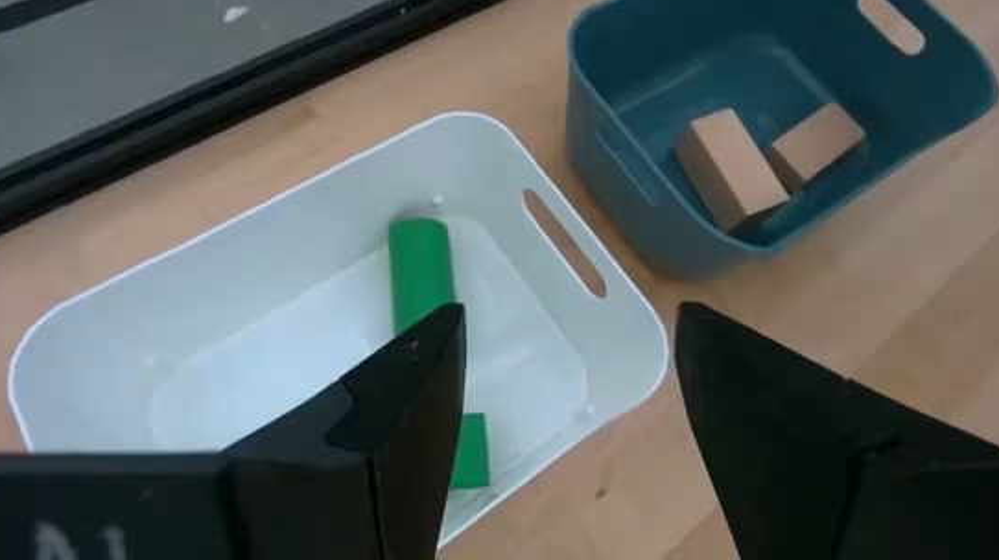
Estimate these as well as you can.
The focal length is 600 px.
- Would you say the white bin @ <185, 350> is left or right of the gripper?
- Left.
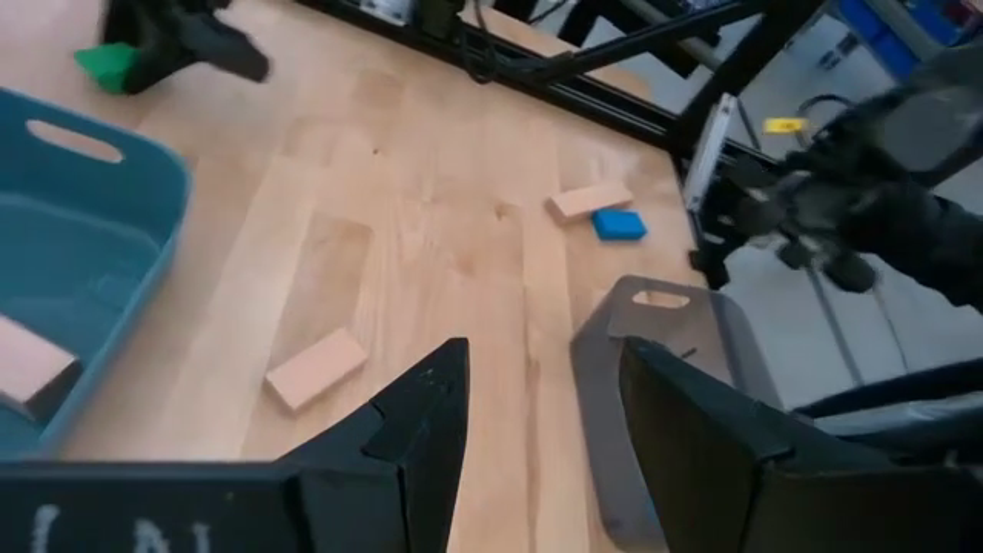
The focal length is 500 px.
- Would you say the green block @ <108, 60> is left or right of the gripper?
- Left.
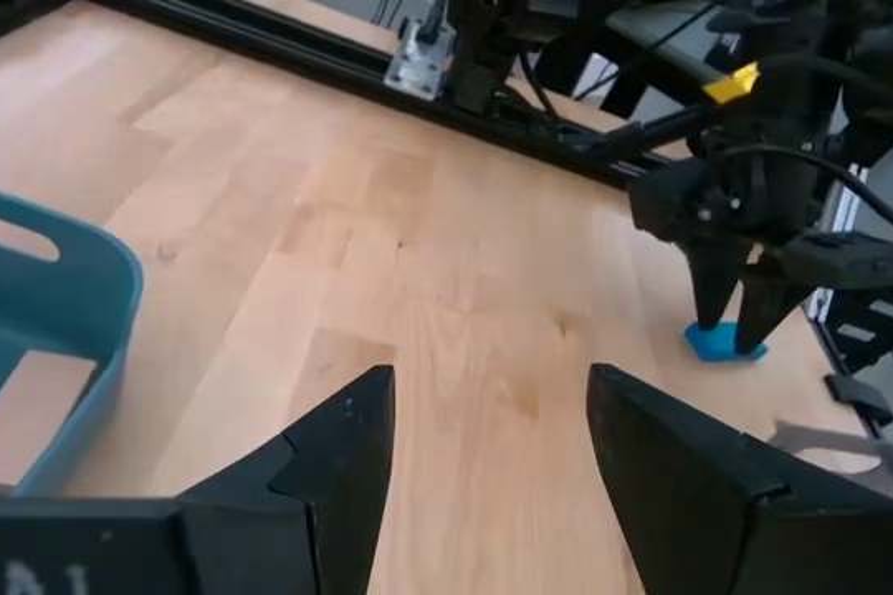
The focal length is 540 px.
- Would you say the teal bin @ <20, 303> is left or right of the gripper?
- Left.
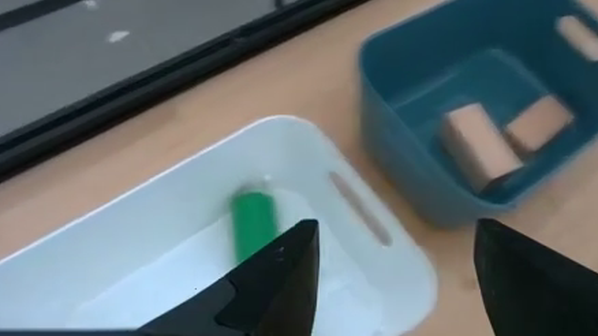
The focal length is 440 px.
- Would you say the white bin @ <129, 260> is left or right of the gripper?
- Left.
